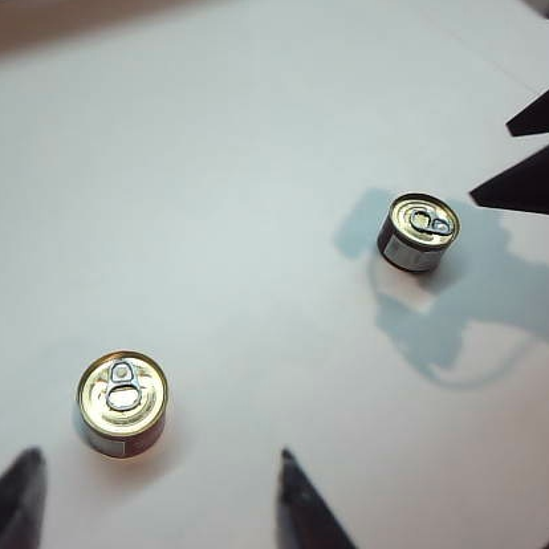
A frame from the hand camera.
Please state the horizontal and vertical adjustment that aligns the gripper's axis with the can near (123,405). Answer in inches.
left: 1.9, down: 7.1
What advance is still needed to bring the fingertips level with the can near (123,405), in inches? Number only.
7.7
